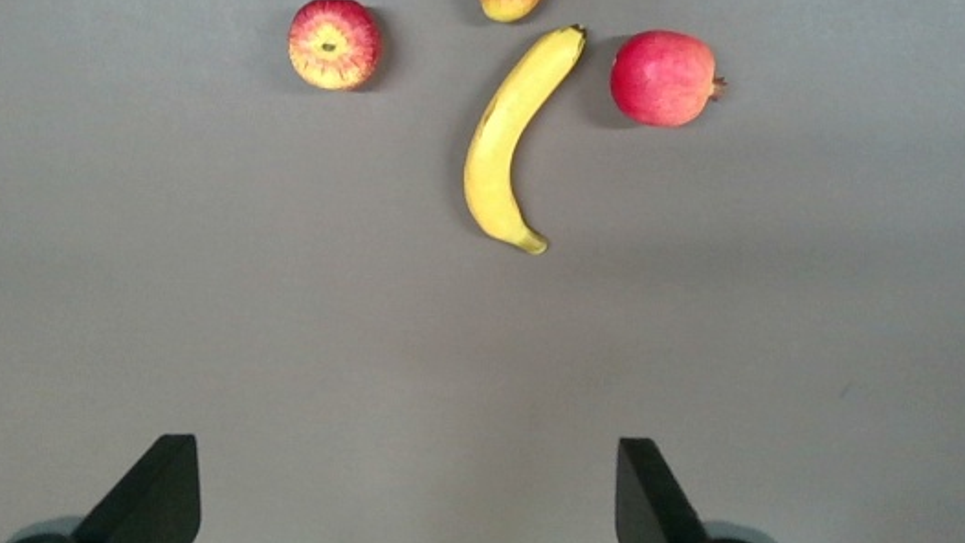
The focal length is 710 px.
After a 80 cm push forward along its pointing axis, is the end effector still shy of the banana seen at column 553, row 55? No
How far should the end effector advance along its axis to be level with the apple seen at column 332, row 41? 386 mm
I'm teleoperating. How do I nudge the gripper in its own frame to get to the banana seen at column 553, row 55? Right: 89 mm, then up: 145 mm, then forward: 410 mm
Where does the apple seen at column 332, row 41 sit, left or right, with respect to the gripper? Left
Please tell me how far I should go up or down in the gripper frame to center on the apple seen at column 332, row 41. Up: 153 mm
